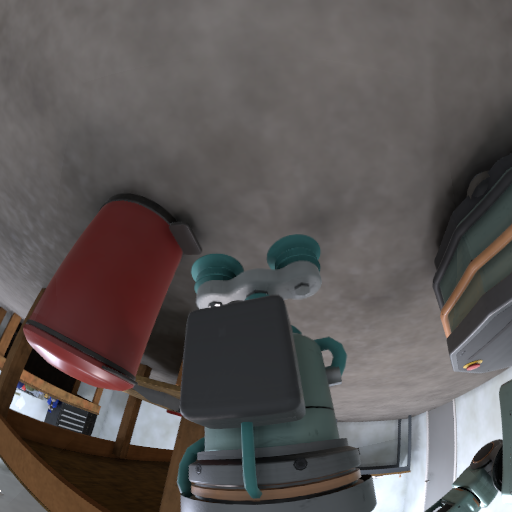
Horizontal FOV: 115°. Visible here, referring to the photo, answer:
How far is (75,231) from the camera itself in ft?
2.169

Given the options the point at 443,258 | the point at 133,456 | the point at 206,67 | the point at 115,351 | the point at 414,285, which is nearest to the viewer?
the point at 206,67

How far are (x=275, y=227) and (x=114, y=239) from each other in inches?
12.85

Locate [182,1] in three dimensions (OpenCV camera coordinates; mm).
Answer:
(-104, -359, 222)

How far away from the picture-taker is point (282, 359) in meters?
0.060

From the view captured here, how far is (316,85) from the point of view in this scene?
306mm

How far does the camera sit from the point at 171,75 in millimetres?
317

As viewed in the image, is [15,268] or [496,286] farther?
[15,268]

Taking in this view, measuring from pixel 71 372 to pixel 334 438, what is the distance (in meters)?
0.441

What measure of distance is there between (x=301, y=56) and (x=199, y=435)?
0.816 m

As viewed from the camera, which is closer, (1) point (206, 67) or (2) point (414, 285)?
(1) point (206, 67)

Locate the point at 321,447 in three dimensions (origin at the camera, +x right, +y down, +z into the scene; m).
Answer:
(0.020, 0.058, 0.060)

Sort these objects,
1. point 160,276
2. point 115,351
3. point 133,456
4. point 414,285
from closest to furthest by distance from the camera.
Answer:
1. point 115,351
2. point 160,276
3. point 414,285
4. point 133,456

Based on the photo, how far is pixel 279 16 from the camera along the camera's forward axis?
0.234 m

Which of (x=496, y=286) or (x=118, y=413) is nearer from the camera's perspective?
(x=496, y=286)

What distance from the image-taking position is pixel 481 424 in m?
1.279

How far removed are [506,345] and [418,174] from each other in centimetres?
37.8

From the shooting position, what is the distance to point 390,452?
2.857 m

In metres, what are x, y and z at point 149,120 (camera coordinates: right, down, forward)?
(-0.188, -0.239, 0.381)

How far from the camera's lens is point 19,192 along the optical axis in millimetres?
561

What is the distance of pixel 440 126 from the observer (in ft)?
0.981

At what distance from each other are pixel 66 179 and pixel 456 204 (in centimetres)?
89.4

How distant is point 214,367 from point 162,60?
428mm
